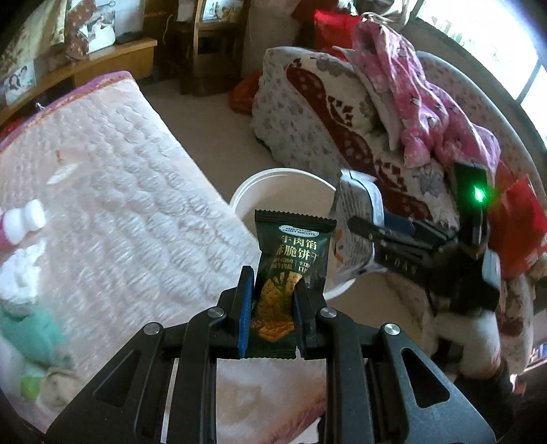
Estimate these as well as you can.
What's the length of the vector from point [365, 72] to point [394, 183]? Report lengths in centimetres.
Approximately 36.1 centimetres.
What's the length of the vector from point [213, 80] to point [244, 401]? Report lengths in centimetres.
Approximately 146.2 centimetres.
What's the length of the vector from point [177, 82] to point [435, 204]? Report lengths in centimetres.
Approximately 169.0 centimetres.
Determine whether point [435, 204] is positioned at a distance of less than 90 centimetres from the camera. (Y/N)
Y
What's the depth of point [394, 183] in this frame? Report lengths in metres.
Estimated at 0.522 metres.
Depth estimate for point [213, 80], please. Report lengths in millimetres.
The camera is 1078 millimetres from point [213, 80].
